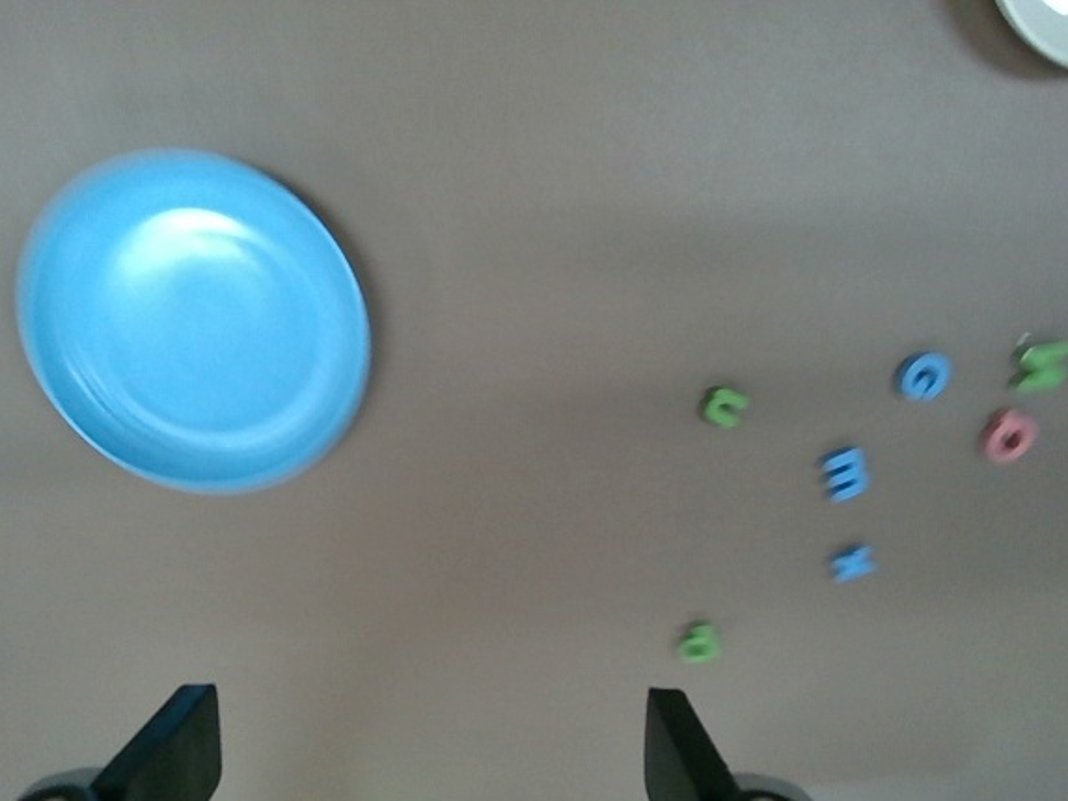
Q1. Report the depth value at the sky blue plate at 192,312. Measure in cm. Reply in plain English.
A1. The distance between the lens and the sky blue plate at 192,312 is 44.0 centimeters.

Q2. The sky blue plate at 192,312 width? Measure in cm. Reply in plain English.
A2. Width-wise, the sky blue plate at 192,312 comes in at 19.7 centimeters.

